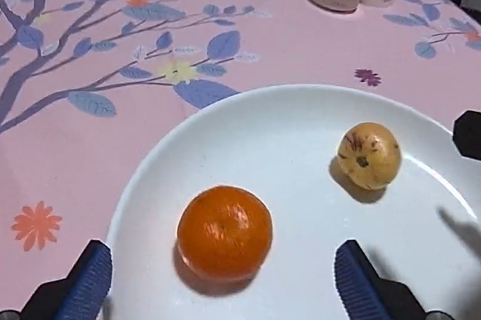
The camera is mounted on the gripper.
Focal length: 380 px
The orange width in cm?
Answer:
approx. 4.3 cm
I'd like the distance from the camera to the orange. (in cm)
Answer:
approx. 16.6 cm
In the actual world, the pale yellow fruit seen at (368, 156) is how far from the orange seen at (226, 224) in cm?
Answer:
approx. 10.1 cm
